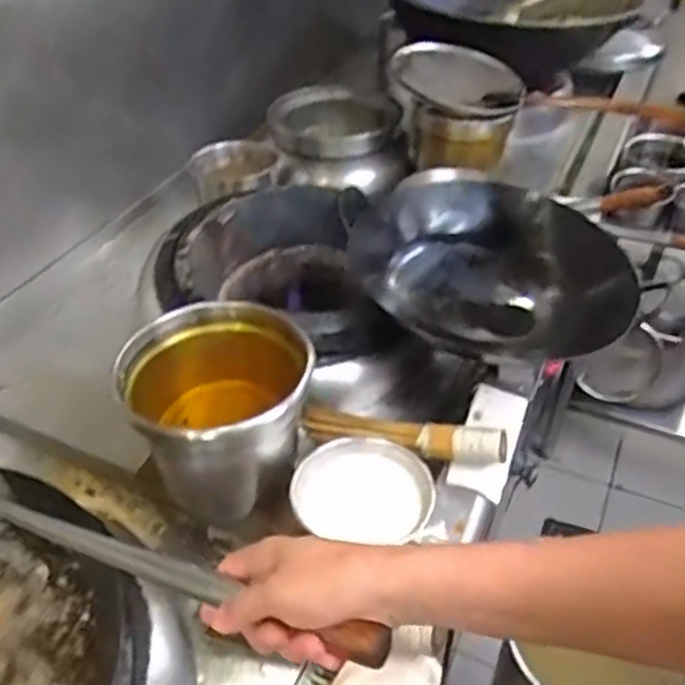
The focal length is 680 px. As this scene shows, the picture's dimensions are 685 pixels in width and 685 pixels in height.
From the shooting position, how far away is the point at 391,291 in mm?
1012

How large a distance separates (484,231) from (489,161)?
0.399 m

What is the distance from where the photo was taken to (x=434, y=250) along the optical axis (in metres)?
1.155

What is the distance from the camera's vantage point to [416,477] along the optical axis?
2.800 feet

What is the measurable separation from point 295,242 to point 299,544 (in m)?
0.974

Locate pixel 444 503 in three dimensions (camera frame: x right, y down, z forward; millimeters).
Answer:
(133, 209, 887)

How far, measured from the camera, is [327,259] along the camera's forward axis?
1349 mm

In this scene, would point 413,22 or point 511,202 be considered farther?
point 413,22

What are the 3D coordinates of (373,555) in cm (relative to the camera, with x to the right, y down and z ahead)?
(2.0, 13.9, 44.7)

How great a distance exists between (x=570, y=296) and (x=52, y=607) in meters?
0.781

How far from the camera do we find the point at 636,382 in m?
1.531

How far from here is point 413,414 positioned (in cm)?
111.3

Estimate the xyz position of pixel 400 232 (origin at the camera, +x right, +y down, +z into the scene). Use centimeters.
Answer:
(9.3, -17.6, 110.0)

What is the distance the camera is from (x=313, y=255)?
1356 mm

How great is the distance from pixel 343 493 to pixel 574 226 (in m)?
0.584

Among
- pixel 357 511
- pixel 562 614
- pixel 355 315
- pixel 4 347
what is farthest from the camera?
pixel 4 347

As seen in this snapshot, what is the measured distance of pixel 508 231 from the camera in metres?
1.173

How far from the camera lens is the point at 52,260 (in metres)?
1.260

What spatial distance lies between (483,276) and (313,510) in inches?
21.75

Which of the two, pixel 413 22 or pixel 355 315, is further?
pixel 413 22

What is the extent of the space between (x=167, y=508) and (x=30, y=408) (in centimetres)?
26.8

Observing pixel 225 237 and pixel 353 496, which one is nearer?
pixel 353 496

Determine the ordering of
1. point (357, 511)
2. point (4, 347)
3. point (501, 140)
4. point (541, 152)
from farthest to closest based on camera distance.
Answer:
point (541, 152)
point (501, 140)
point (4, 347)
point (357, 511)
